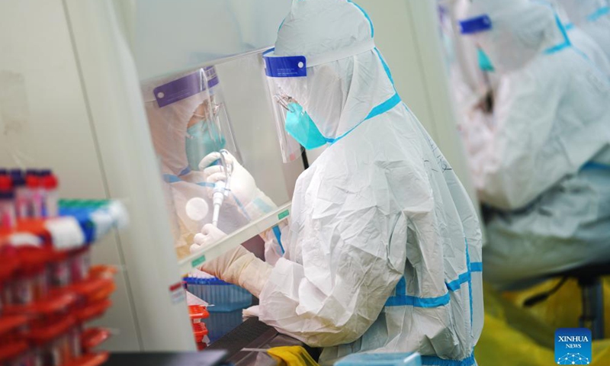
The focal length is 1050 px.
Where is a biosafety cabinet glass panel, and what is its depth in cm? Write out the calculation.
Pixel: (218, 148)
Opposite edges: (206, 65), (229, 233)
Apparent size = √((229 - 206)² + (233 - 65)²) = 170 px
Physical size ≈ 34.3 cm
Depth = focal length × physical size / apparent size = 1050 × 34.3 / 170 = 211.9 cm
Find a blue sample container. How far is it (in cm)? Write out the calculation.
Pixel: (219, 294)
Opposite edges: (184, 280), (251, 304)
Apparent size = √((251 - 184)² + (304 - 280)²) = 71 px
Physical size ≈ 15.1 cm
Depth = focal length × physical size / apparent size = 1050 × 15.1 / 71 = 223.3 cm
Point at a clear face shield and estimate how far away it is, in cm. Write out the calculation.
Pixel: (290, 104)
Opposite edges: (273, 49), (300, 155)
Apparent size = √((300 - 273)² + (155 - 49)²) = 109 px
Physical size ≈ 22.7 cm
Depth = focal length × physical size / apparent size = 1050 × 22.7 / 109 = 218.7 cm
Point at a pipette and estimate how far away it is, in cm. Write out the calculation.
Pixel: (221, 188)
Opposite edges: (214, 226), (226, 151)
Apparent size = √((226 - 214)² + (226 - 151)²) = 76 px
Physical size ≈ 15.3 cm
Depth = focal length × physical size / apparent size = 1050 × 15.3 / 76 = 211.4 cm
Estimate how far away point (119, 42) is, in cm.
169.8
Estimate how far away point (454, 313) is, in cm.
204.0
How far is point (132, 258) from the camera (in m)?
1.729
